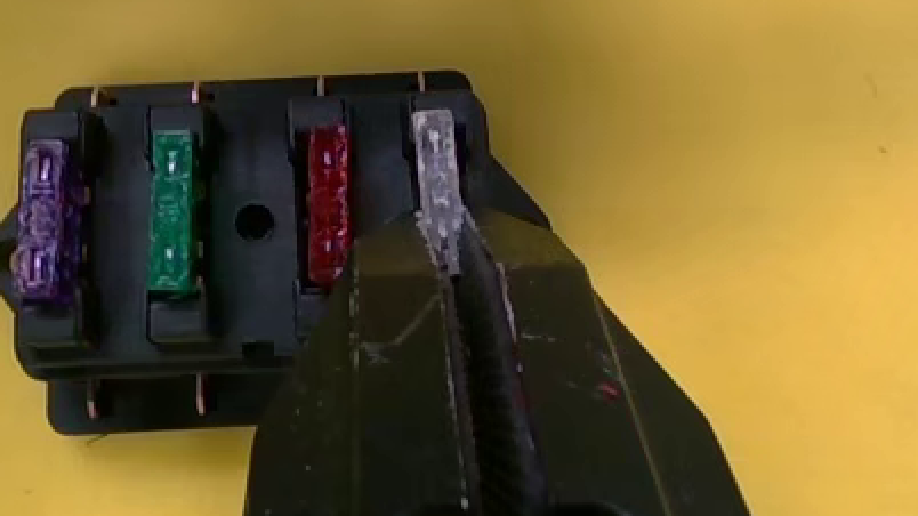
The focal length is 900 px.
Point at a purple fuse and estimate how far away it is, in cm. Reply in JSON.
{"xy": [49, 245], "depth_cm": 11.4}
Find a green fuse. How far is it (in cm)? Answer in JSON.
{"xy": [174, 165], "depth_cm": 12.0}
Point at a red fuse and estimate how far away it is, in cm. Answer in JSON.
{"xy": [327, 199], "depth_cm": 11.9}
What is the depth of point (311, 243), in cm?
11.8
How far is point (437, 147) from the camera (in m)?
0.110
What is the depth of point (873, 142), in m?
0.142
